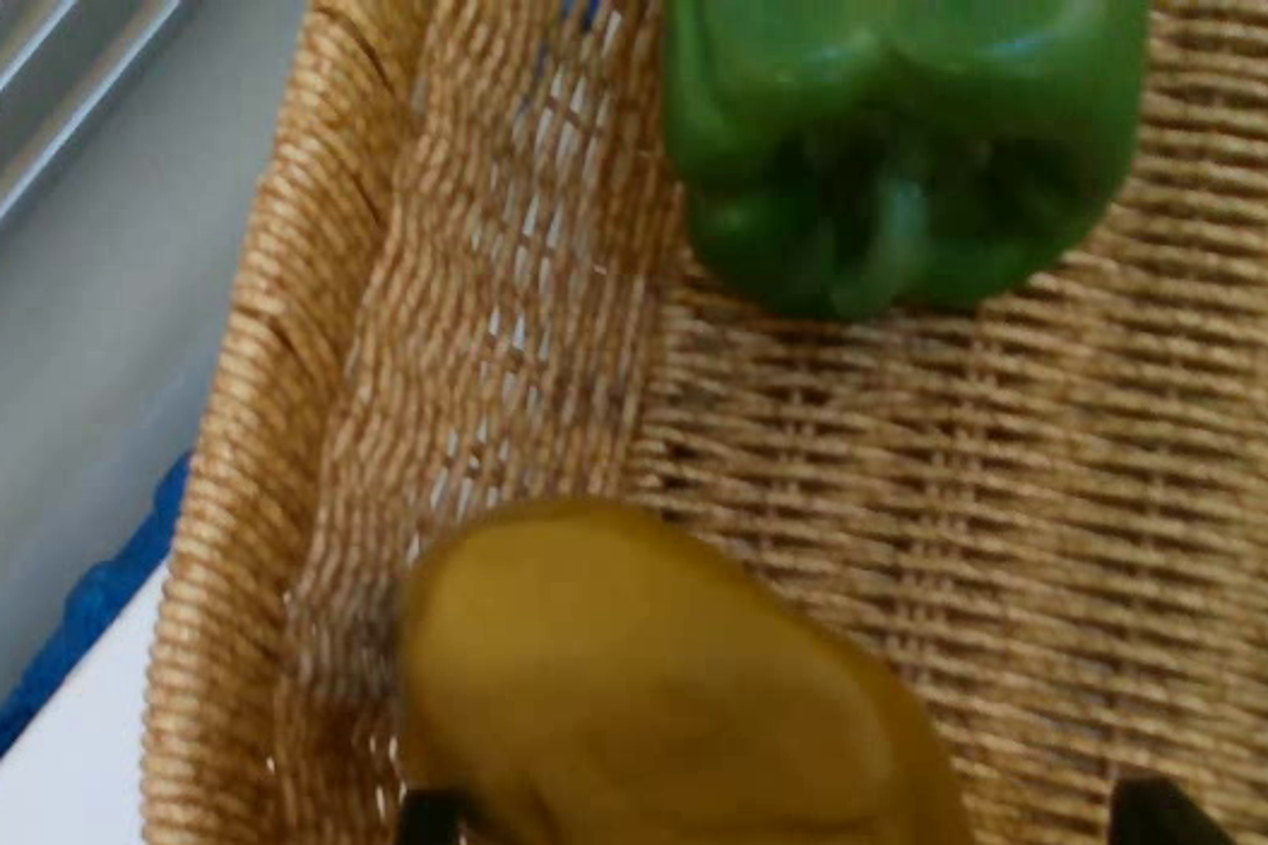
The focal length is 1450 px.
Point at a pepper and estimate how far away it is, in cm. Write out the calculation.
Location: (903, 133)
Endpoints: (670, 160), (1129, 160)
Size in the image = 1129 − 670 = 459 px
Physical size ≈ 6.2 cm
Depth = focal length × physical size / size in the image = 1450 × 6.2 / 459 = 19.6 cm
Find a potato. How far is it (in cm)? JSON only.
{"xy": [686, 759], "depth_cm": 18.5}
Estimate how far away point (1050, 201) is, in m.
0.207
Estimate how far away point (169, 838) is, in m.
0.178
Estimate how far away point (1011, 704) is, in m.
0.225
